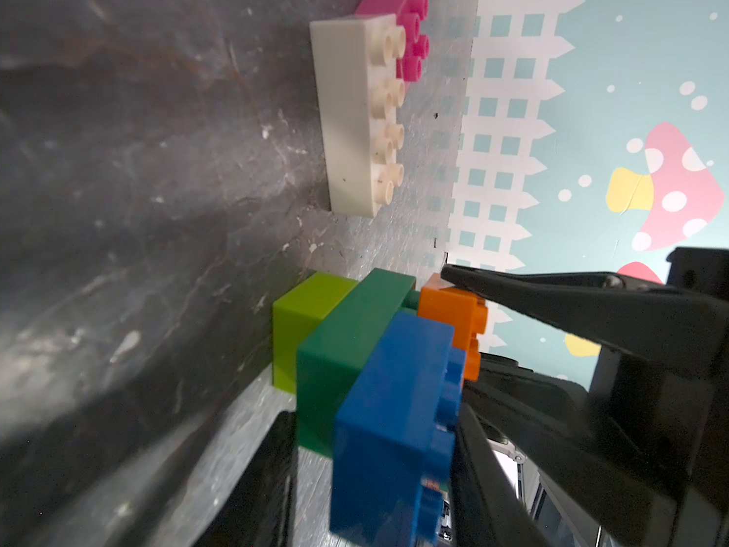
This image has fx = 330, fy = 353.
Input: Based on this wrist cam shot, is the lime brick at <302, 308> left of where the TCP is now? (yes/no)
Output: Yes
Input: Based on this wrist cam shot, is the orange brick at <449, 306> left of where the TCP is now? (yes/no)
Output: No
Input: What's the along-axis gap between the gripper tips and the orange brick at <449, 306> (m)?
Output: Roughly 0.04 metres
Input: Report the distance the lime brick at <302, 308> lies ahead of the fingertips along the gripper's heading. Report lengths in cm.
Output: Roughly 3 centimetres
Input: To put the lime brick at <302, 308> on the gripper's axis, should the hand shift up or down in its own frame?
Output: Up
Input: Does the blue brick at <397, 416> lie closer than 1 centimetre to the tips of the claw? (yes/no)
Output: No
